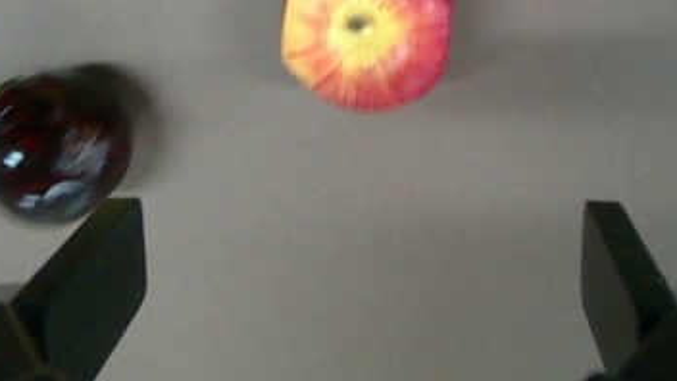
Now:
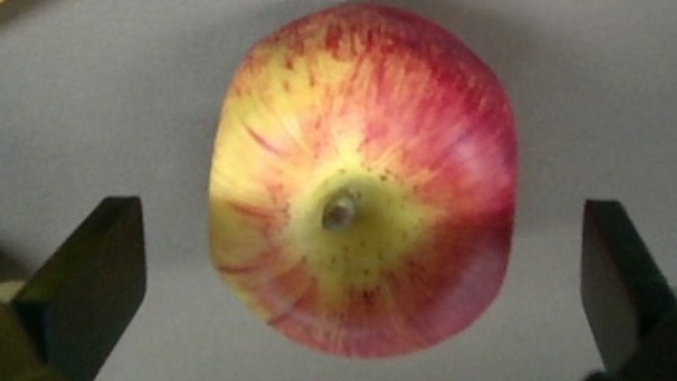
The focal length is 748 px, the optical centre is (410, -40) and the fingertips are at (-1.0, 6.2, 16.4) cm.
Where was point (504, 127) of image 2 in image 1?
out of view
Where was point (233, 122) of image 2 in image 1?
out of view
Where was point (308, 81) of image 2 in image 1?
out of view
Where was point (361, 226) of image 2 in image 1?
[367, 32]
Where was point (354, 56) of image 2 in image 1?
out of view
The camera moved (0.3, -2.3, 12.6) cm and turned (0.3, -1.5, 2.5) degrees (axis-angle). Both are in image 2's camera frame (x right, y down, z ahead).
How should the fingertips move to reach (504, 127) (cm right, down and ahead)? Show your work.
In image 1: out of view, so can't triangulate
Estimated depth ≈ 15.4 cm
Right of the camera = (x - centre x) * depth / focal length = (504 - 410) * 15.4 / 748 = 1.9 cm
Down from the camera = (y - centre y) * depth / focal length = (127 - (-40)) * 15.4 / 748 = 3.4 cm
From the fingertips = (right, down, depth) - fingertips = (1.9, 3.4, 15.4) - (-1.0, 6.2, 16.4) = (2.9, -2.8, -1.0) cm
Between the fingers? no
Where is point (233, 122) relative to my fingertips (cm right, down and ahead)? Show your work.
In image 1: out of view, so can't triangulate
Estimated depth ≈ 14.7 cm
Right of the camera = (x - centre x) * depth / focal length = (233 - 410) * 14.7 / 748 = -3.5 cm
Down from the camera = (y - centre y) * depth / focal length = (122 - (-40)) * 14.7 / 748 = 3.2 cm
From the fingertips = (right, down, depth) - fingertips = (-3.5, 3.2, 14.7) - (-1.0, 6.2, 16.4) = (-2.5, -3.0, -1.7) cm
Between the fingers? no
